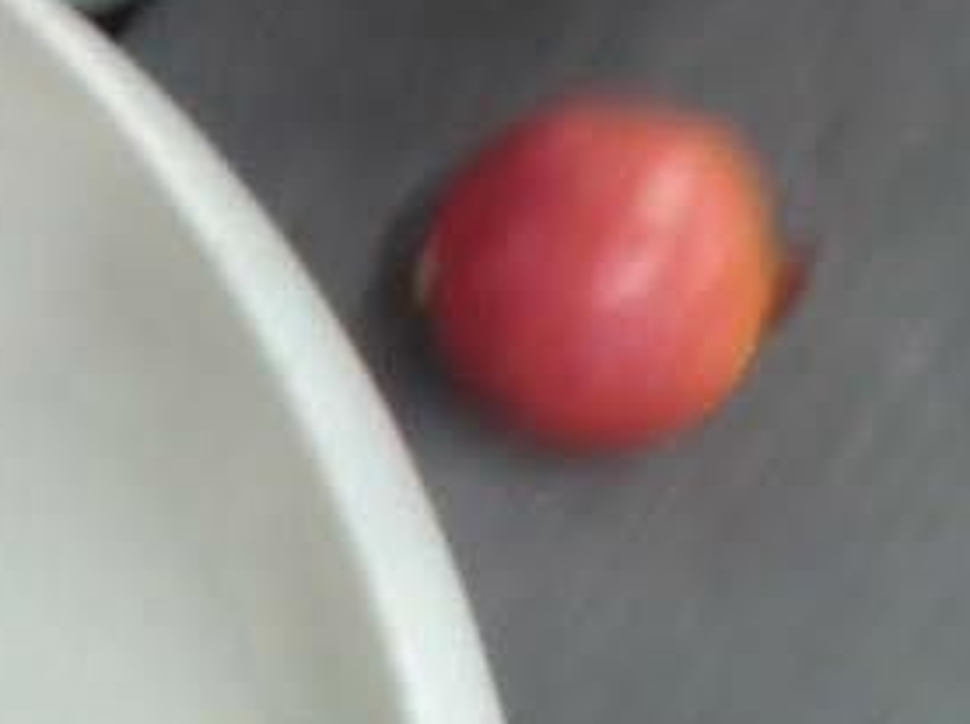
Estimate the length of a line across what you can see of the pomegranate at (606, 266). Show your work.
Actual size ~ 7.9 cm
Edges: (485, 145), (727, 387)
Size in pixels = sqrt((727 - 485)**2 + (387 - 145)**2) = 342 px
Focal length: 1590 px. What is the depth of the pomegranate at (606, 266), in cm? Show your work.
Depth = focal length * actual size / size in pixels = 1590 * 7.9 / 342 = 36.7 cm
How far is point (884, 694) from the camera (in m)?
0.40
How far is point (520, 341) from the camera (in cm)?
35.6
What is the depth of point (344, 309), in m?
0.42
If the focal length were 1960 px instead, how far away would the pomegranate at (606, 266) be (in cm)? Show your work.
Depth = focal length * actual size / size in pixels = 1960 * 7.9 / 342 = 45.3 cm
